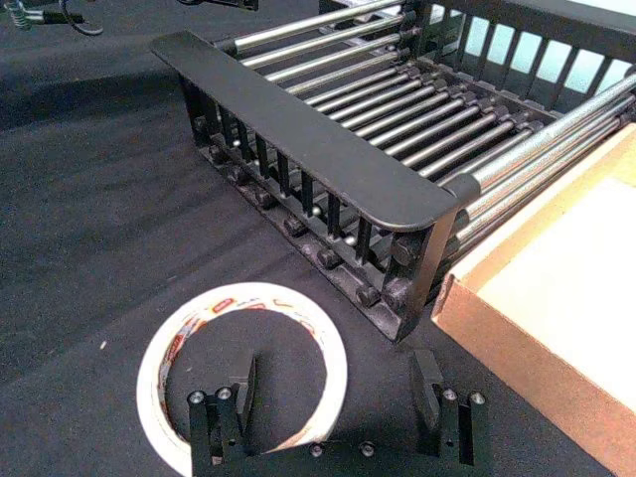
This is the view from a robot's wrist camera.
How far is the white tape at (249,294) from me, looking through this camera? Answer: 202 mm.
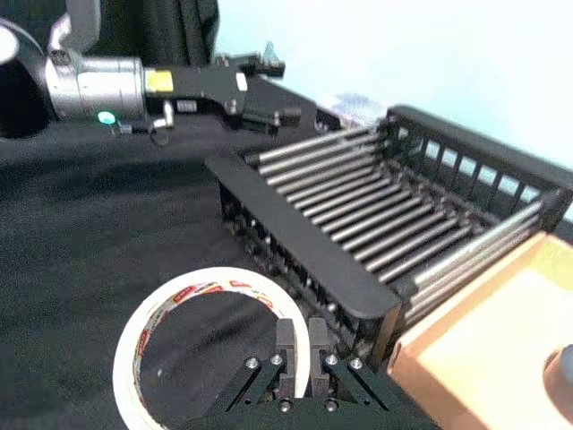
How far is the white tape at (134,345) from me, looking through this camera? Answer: 169 mm.
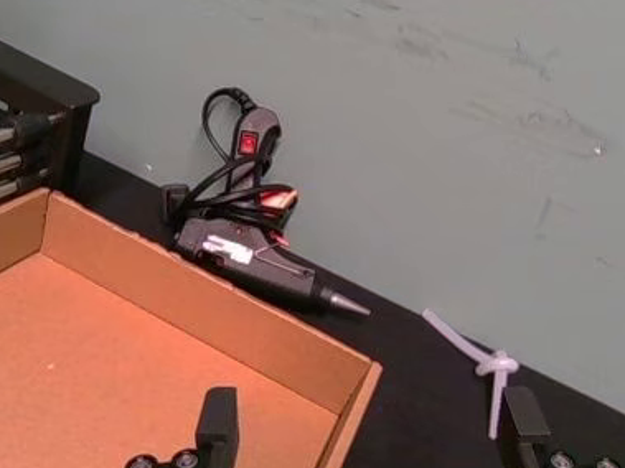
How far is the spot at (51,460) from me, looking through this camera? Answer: 265 mm.
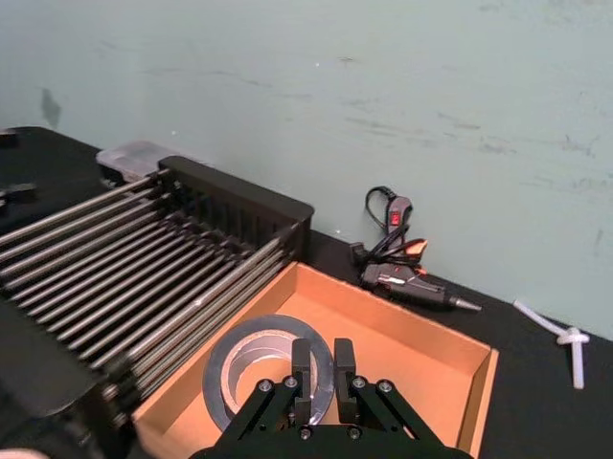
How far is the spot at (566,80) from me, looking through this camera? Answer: 296 mm.
